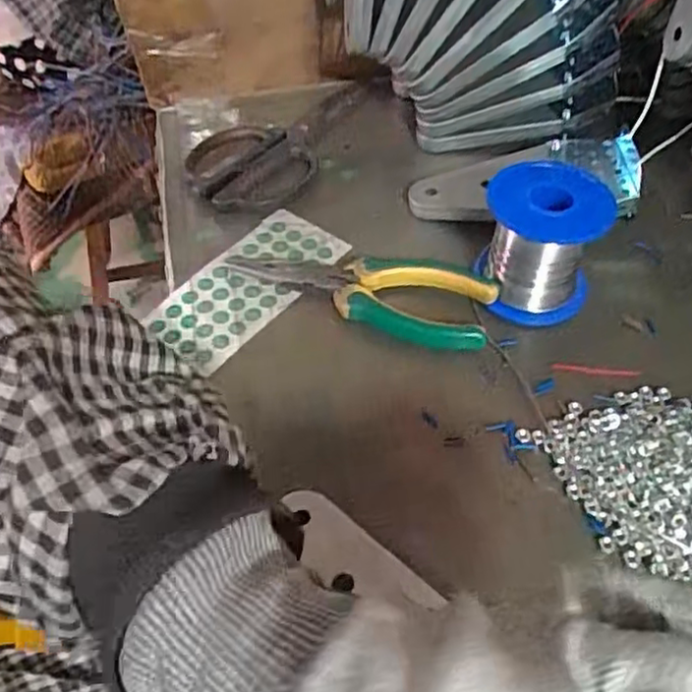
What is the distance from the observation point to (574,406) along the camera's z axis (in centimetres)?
34.6

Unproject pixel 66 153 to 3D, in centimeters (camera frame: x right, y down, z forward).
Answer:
(-39.2, -26.9, 96.4)

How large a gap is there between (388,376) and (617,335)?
130 mm

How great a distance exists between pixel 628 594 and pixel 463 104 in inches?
14.21

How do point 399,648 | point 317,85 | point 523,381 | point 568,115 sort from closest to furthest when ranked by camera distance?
point 399,648 → point 523,381 → point 568,115 → point 317,85

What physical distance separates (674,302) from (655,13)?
0.19 metres

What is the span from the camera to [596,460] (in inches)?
12.72

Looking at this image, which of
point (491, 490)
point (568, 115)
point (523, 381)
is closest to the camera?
point (491, 490)

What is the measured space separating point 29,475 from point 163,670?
0.06 meters

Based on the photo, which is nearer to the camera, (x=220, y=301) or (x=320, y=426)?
(x=320, y=426)

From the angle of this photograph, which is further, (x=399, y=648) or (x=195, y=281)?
(x=195, y=281)

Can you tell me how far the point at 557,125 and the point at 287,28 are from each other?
0.21 meters

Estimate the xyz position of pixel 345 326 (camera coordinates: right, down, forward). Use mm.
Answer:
(0, -11, 381)

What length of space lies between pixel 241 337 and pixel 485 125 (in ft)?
0.74

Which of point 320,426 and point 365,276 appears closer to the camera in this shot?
point 320,426

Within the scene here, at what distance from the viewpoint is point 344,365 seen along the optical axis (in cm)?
36.2

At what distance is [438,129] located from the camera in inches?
18.52

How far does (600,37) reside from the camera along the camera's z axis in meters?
0.44

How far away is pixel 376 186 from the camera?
0.47m

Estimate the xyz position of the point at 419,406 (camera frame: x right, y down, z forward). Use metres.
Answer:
(0.037, 0.030, 0.346)

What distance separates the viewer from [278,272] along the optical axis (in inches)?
15.92

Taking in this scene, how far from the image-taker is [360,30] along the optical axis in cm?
40.7

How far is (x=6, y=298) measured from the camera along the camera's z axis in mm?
244
